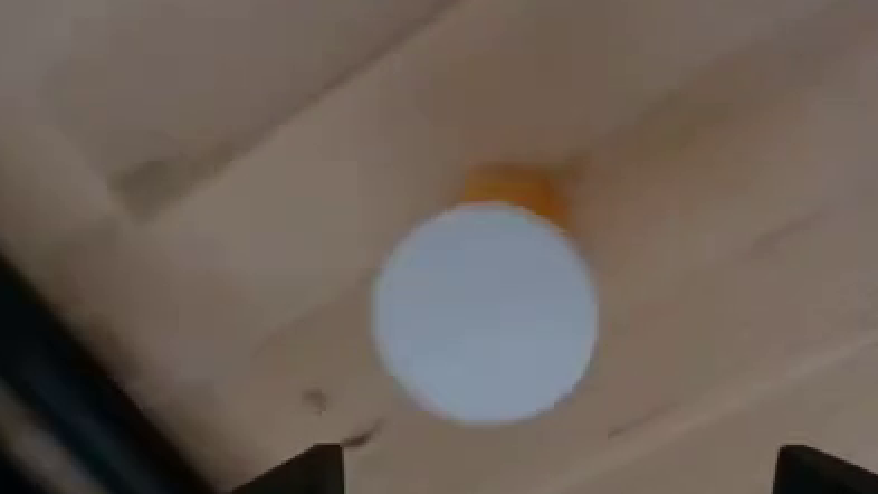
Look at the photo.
Current distance from fingertips to the orange bottle in centimetres? Answer in JSON. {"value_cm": 4.6}
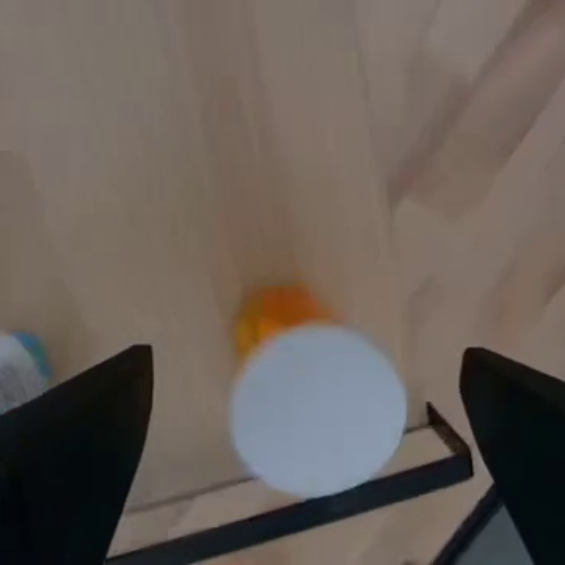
Current distance from fingertips to the white cap @ x=314, y=404 in centimetres? Answer in JSON. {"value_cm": 2.1}
